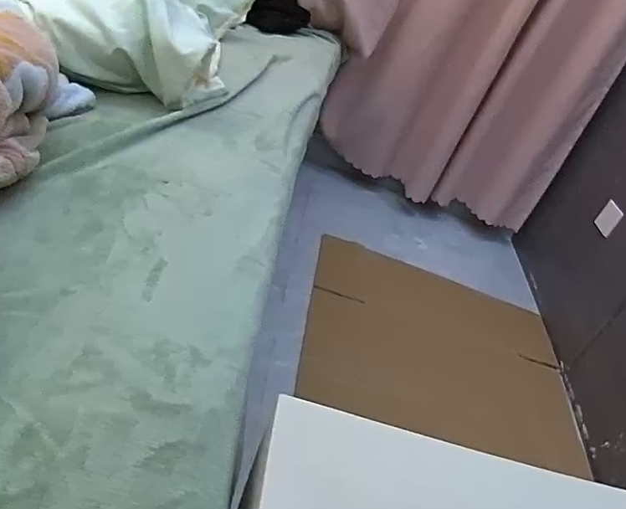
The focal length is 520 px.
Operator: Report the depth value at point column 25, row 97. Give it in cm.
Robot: 37.5
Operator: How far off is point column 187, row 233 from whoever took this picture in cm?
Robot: 40.2
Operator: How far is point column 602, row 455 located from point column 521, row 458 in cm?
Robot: 21.1
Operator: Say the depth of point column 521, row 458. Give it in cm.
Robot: 89.9
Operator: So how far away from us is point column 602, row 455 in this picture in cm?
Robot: 91.8
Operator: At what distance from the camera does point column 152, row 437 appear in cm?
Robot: 24.4
